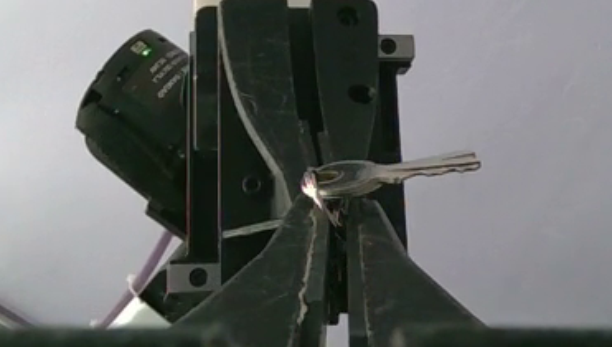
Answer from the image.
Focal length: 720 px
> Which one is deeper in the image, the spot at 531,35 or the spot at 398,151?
The spot at 531,35.
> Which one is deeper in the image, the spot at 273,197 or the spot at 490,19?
The spot at 490,19.
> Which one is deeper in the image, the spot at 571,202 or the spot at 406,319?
The spot at 571,202.
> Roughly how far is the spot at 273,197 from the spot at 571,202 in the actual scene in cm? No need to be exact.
Around 59 centimetres.
